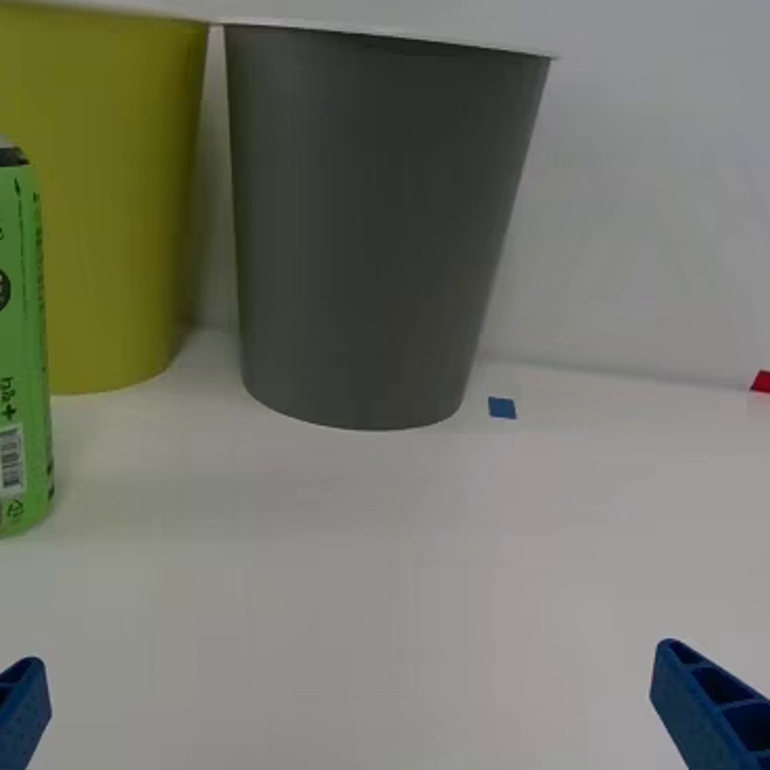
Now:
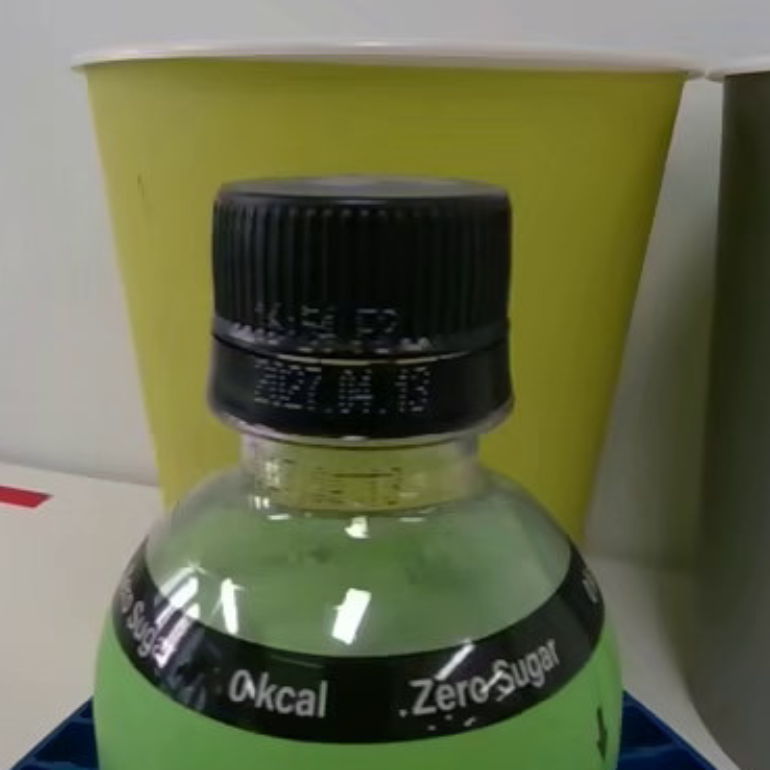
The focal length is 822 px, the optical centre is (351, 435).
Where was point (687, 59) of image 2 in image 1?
[239, 14]
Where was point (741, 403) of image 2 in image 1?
[236, 195]
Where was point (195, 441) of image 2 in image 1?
out of view
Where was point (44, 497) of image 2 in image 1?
out of view
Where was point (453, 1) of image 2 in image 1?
out of view
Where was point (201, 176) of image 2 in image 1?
out of view
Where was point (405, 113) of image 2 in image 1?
[36, 26]
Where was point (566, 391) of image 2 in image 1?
[142, 182]
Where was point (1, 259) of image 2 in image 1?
out of view
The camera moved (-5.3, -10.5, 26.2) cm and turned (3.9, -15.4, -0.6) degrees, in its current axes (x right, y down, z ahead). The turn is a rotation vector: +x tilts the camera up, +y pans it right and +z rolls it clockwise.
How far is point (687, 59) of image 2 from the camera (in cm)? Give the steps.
In image 1: (239, 14)
Lens distortion: small
Without the rotation = (239, 14) rotated by (-3.9, 15.4, 0.6) degrees = (465, 82)
Parallax in x = 465 - 687 = -222 px
Pixels from centre = 465 - 351 = 114 px
Depth = (focal length * move right - pixels from centre * move ahead) / parallax = (822 * (-5.3) - 114 * 26.2) / (-222) = (-4356.6 - 2986.8) / (-222) = -7343.4 / (-222) = 33.1 cm
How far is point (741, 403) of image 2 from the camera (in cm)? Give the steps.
In image 1: (236, 195)
Lens distortion: small
Without the rotation = (236, 195) rotated by (-3.9, 15.4, 0.6) degrees = (461, 255)
Parallax in x = 461 - 741 = -280 px
Pixels from centre = 461 - 351 = 110 px
Depth = (focal length * move right - pixels from centre * move ahead) / parallax = (822 * (-5.3) - 110 * 26.2) / (-280) = (-4356.6 - 2882) / (-280) = -7238.6 / (-280) = 25.9 cm
